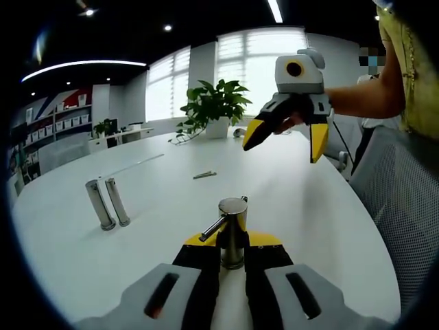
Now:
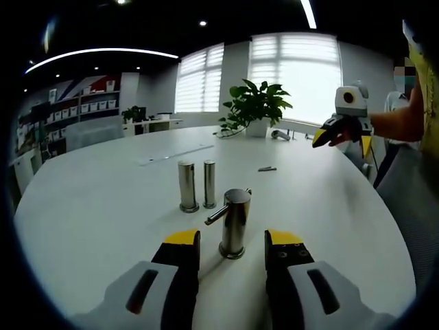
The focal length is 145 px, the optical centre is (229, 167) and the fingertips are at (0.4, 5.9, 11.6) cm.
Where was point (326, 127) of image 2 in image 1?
[263, 116]
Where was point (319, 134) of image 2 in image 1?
[256, 127]
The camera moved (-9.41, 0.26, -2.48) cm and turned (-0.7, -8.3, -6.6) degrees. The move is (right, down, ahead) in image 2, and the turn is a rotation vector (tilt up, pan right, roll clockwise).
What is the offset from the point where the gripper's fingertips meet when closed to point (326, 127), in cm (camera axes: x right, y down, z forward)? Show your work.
In image 1: (263, 116)
Lens distortion: too large to triangulate
Estimated depth: about 23.7 cm
Right of the camera: about 19.3 cm
Down from the camera: about -8.1 cm
Offset = (right, down, depth) - fingertips = (19.3, -8.1, 23.7) - (0.4, 5.9, 11.6) = (18.9, -14.0, 12.1) cm
Would closing now pinch that exact spot? no
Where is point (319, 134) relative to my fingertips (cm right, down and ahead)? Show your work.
In image 1: (256, 127)
Lens distortion: too large to triangulate
Estimated depth: about 23.8 cm
Right of the camera: about 17.5 cm
Down from the camera: about -6.5 cm
Offset = (right, down, depth) - fingertips = (17.5, -6.5, 23.8) - (0.4, 5.9, 11.6) = (17.1, -12.4, 12.2) cm
Would closing now pinch that exact spot? no
